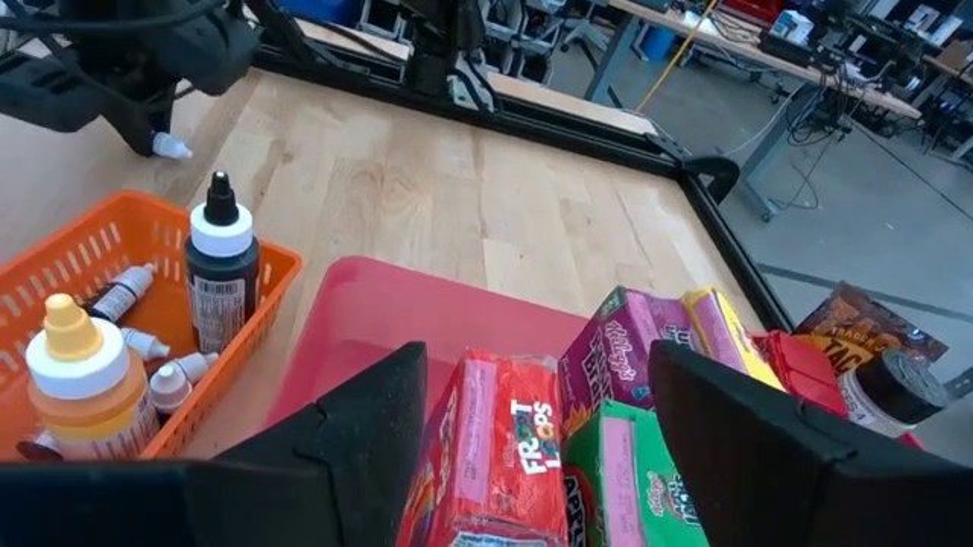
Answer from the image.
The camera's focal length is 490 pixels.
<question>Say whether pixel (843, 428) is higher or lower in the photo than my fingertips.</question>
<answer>lower</answer>
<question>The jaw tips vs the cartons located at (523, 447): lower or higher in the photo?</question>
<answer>higher</answer>
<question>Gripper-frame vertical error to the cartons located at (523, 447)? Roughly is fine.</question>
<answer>down by 6 cm</answer>
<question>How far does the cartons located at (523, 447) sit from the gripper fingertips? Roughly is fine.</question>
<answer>about 8 cm</answer>
